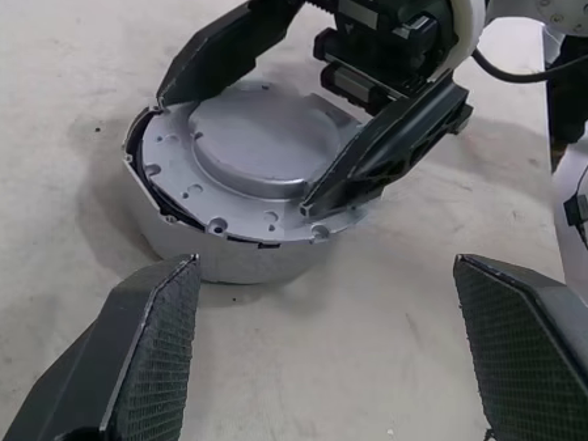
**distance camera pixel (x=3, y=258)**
In camera coordinates, pixel (x=3, y=258) has a depth of 6.5 in.

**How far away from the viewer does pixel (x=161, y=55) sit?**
From the lens, pixel (x=161, y=55) is about 10.2 in away.

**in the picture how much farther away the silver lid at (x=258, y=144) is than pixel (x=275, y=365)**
Compared with pixel (x=275, y=365), the silver lid at (x=258, y=144) is farther from the lens by 1.3 in.

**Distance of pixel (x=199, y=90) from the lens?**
The estimated depth of pixel (x=199, y=90) from the camera is 8.3 in.

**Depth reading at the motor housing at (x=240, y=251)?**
From the lens, the motor housing at (x=240, y=251) is about 6.7 in away.

